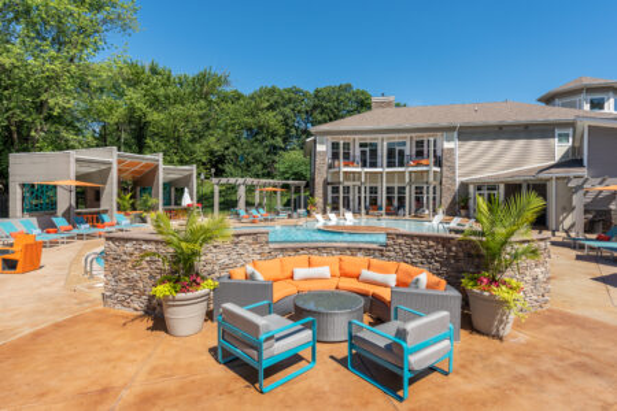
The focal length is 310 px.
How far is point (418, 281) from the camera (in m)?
4.926
